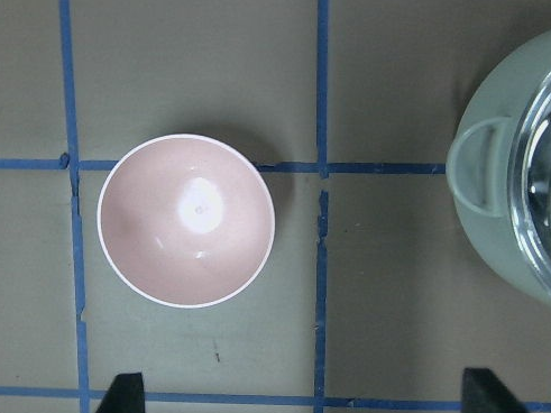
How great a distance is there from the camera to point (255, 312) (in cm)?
51.6

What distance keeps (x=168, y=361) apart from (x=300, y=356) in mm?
133

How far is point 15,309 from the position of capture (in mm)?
520

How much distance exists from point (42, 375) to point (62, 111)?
0.887 ft

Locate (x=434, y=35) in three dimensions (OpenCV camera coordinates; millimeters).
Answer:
(145, -156, 472)

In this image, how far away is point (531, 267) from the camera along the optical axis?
1.240 ft

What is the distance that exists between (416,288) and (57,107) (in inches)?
15.23

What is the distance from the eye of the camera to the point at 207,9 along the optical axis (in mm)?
471

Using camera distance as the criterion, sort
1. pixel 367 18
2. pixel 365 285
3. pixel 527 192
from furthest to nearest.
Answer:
pixel 365 285 → pixel 367 18 → pixel 527 192

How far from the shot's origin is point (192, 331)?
1.708 ft

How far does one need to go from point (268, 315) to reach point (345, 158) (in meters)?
0.17

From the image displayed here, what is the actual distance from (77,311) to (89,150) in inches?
6.39

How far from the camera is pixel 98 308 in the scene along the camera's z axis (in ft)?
1.70

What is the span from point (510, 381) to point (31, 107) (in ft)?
1.76

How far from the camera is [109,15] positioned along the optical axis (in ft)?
1.55

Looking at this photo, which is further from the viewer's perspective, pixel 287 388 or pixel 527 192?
pixel 287 388

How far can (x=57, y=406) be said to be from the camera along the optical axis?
21.08 inches

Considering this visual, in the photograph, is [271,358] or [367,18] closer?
[367,18]

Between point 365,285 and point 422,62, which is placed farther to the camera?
point 365,285

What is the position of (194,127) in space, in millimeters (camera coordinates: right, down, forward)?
(-77, -75, 489)

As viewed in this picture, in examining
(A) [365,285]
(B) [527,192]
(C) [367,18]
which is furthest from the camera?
(A) [365,285]

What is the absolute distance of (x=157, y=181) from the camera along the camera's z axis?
18.94 inches

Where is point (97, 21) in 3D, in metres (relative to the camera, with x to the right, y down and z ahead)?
(-0.166, -0.172, 0.474)
